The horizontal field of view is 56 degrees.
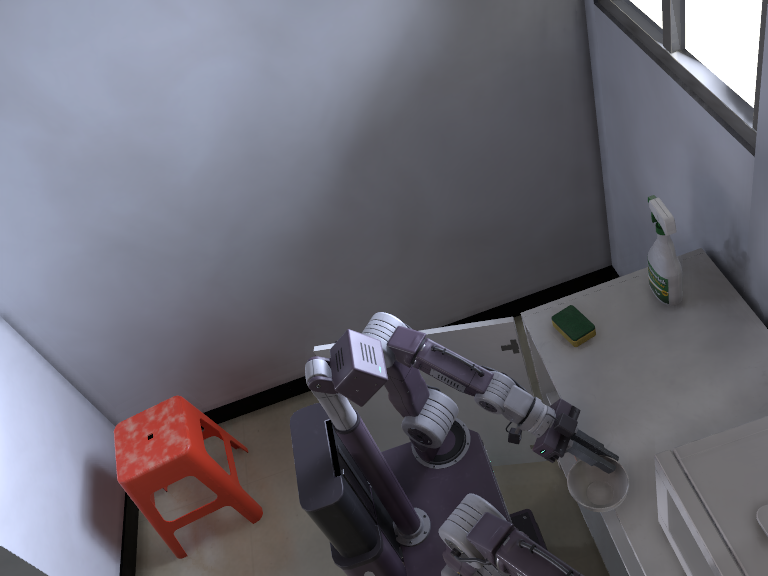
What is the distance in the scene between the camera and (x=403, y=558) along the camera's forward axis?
1.583 m

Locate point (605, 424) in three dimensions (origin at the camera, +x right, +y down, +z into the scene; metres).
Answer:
(0.481, 0.297, 1.571)

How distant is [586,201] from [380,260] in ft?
2.482

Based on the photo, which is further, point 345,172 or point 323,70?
point 345,172

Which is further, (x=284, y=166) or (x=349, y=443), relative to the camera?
(x=284, y=166)

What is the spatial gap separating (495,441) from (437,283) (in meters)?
0.665

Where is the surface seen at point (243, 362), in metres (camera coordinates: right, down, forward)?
(-0.536, 0.284, 2.760)

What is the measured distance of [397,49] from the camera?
6.657 ft

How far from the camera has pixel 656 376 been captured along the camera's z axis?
5.291ft

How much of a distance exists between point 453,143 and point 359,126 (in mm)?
313

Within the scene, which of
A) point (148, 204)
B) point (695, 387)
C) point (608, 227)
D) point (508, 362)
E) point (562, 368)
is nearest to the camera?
point (695, 387)

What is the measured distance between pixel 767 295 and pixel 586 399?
1.480ft

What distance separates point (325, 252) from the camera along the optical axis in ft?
8.116

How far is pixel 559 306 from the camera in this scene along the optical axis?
1825mm

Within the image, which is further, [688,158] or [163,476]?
[163,476]

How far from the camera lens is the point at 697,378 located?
158.0 cm

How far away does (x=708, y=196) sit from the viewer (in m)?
1.696

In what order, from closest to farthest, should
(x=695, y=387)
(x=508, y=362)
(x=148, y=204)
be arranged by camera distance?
(x=695, y=387)
(x=508, y=362)
(x=148, y=204)

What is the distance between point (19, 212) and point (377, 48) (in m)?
1.156

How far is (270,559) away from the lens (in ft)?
8.150

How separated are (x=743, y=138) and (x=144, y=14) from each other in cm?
143.8

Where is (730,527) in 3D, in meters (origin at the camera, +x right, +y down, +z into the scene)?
(0.527, 0.364, 1.099)

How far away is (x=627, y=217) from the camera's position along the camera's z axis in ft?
7.812
